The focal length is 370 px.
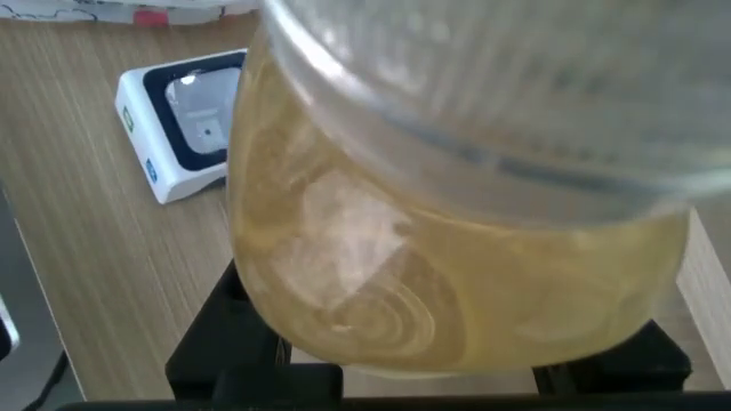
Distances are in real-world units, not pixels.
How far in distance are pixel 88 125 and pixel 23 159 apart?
0.049m

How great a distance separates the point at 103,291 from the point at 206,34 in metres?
0.257

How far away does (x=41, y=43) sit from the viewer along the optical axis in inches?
11.47

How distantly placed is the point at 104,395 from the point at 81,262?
0.315ft

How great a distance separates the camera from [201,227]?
1.066ft

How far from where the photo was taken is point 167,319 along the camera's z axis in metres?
0.293

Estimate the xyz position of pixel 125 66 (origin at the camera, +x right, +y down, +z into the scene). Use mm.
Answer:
(-209, -120, 321)

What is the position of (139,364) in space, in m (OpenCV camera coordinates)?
(-0.169, 0.121, 0.276)

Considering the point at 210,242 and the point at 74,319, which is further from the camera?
the point at 210,242

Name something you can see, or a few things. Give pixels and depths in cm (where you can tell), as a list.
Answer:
- bottle (457, 194)
- scanner (183, 120): 28.1 cm

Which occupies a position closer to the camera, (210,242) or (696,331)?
(696,331)

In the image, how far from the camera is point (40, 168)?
27.1 centimetres

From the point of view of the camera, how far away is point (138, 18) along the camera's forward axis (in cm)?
31.6

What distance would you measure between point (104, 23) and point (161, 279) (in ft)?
0.750

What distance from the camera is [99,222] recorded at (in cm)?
28.4

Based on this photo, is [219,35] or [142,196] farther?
[219,35]

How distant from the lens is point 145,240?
0.298 meters

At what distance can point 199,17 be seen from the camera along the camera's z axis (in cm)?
33.8
